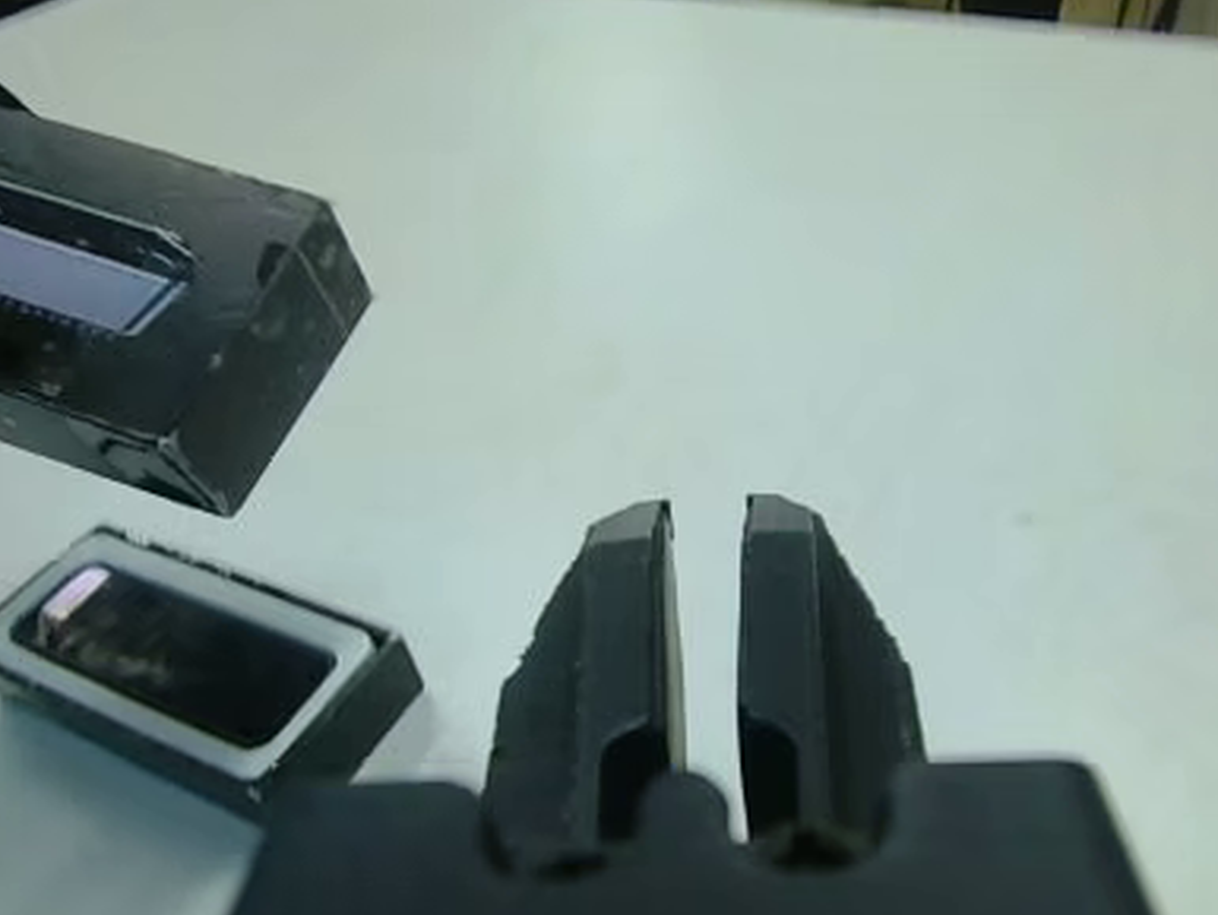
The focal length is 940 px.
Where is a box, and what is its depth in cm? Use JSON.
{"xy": [365, 698], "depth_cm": 22.3}
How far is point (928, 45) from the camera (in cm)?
54.2
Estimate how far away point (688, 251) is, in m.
0.394
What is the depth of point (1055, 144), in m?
0.440
